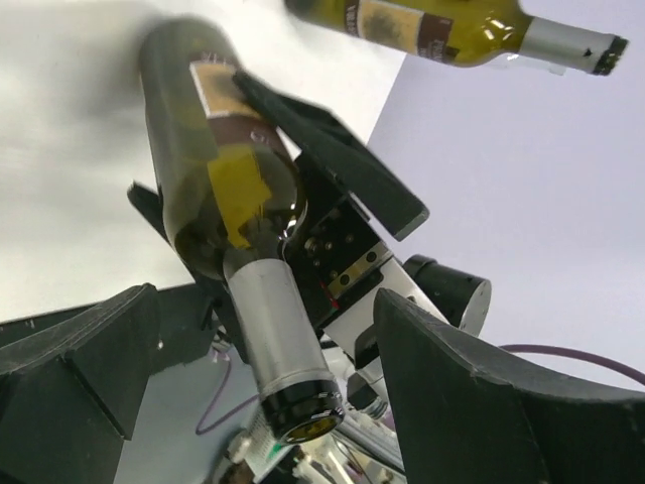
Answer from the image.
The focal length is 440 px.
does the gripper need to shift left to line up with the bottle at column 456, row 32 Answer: no
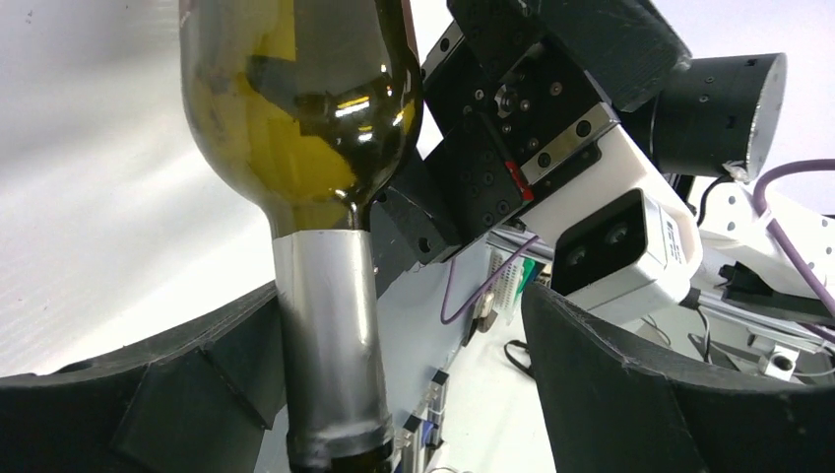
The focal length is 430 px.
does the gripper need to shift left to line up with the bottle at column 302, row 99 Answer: yes
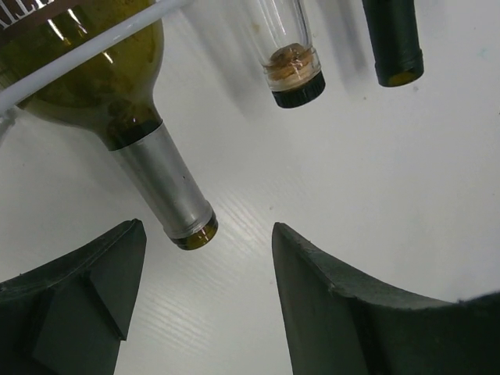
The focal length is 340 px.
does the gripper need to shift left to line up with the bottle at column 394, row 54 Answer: no
